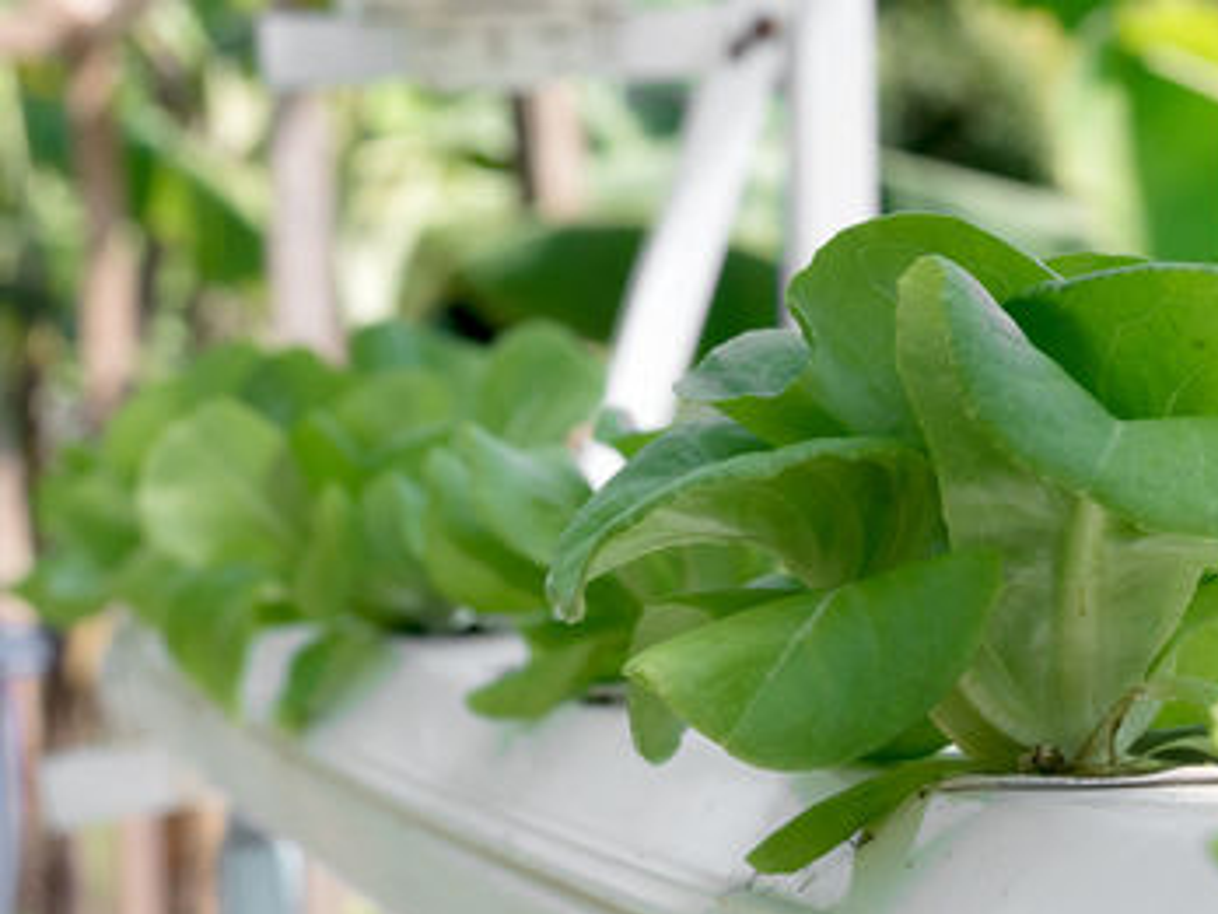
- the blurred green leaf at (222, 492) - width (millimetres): 74
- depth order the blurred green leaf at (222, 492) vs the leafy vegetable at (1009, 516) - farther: blurred green leaf
